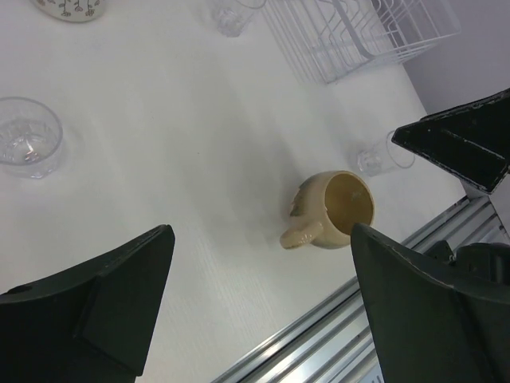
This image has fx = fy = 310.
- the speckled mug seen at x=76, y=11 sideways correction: 218 mm to the left
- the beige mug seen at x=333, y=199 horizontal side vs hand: right
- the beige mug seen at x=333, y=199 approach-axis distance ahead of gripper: 193 mm
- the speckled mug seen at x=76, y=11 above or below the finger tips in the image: above
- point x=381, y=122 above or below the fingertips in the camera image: above
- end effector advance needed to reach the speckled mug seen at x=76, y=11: 311 mm
